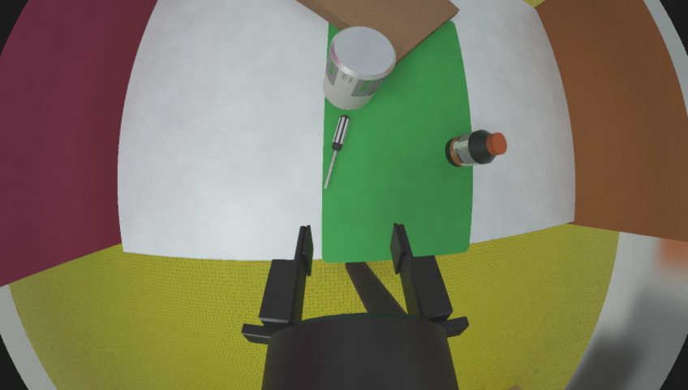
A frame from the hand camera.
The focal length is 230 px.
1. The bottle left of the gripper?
no
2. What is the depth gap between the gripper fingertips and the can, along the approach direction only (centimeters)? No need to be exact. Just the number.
14
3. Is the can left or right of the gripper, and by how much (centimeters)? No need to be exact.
right by 1
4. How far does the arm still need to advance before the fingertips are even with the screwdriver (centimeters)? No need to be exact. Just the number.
19
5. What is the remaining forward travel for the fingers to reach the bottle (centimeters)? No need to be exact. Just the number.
15
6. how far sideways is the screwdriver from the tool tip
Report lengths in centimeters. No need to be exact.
left by 1
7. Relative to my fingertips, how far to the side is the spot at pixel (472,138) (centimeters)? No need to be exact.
right by 17
